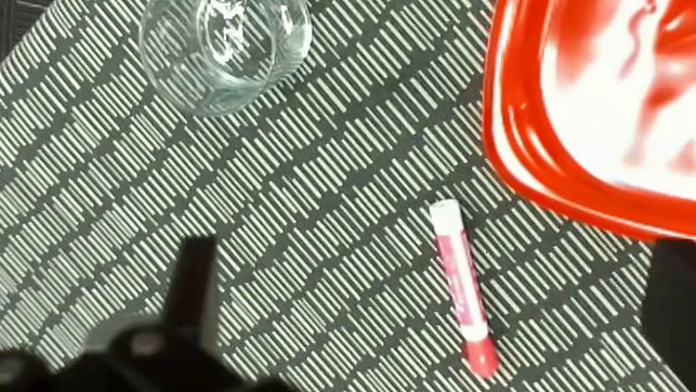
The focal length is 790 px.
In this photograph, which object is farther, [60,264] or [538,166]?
[60,264]

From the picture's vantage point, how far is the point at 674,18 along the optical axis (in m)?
0.446

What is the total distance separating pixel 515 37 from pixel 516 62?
14 millimetres

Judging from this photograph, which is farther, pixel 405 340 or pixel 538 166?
pixel 405 340

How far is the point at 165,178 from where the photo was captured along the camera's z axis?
550 millimetres

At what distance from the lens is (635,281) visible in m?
0.509

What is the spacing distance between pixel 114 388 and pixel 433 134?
411 millimetres

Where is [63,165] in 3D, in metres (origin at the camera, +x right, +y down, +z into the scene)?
(-0.207, -0.022, 0.563)

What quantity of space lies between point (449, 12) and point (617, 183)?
0.141m

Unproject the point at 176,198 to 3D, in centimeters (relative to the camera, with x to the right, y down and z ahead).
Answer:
(-12.1, 0.2, 55.2)

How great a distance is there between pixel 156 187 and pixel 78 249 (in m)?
0.085

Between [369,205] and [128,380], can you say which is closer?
[128,380]

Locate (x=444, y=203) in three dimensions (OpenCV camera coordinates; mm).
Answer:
(60, 4, 509)

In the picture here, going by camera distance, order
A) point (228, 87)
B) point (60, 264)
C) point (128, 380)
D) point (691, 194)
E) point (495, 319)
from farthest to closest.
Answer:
1. point (60, 264)
2. point (495, 319)
3. point (228, 87)
4. point (691, 194)
5. point (128, 380)

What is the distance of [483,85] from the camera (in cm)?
49.0

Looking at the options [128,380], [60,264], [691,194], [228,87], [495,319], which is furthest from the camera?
[60,264]

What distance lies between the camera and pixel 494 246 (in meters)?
0.520

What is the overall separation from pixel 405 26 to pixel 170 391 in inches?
16.17

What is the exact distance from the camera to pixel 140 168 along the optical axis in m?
0.551

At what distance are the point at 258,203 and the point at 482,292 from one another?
6.31 inches

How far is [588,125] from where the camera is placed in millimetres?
473

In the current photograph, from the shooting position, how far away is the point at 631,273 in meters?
0.509

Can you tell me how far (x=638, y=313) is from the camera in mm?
516
